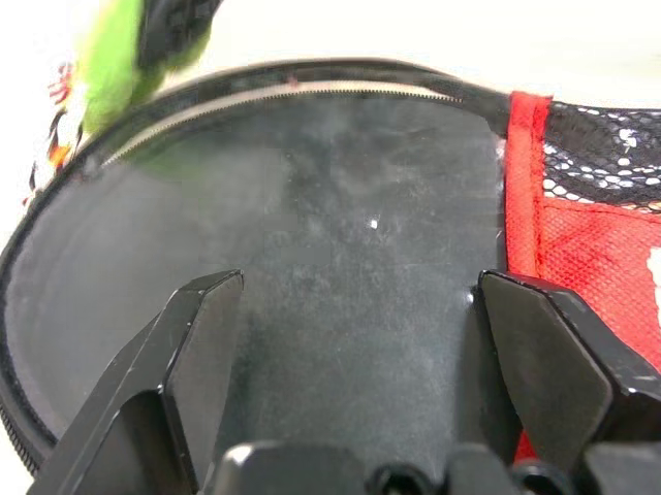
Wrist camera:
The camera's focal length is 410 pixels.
> Is the point at <200, 266> farther from the camera than the point at <310, 436>?
Yes.
> Can you tell how far the point at <561, 400> is from the camera in cm? Just the number.
7.0
> What's the range from the camera to the point at <521, 224> in cm? Just the number.
11.2
> What's the distance to the point at <10, 429> from the camera position in cm? Just the number.
9.3
> How far is the point at <601, 195> from me, looking through this camera in cm? Just the number.
11.3
> Estimate how far the point at <212, 286> lies from the point at <310, 436> in the physical scene. In cm, please. Just the number.
4.1
> In this photo, does the point at <212, 286> lie less than 4 cm from the point the shot was taken from?
No.
> Kindly provide the distance between the point at <200, 266> and the point at <521, 224>. In cm, please. Just the number.
9.3
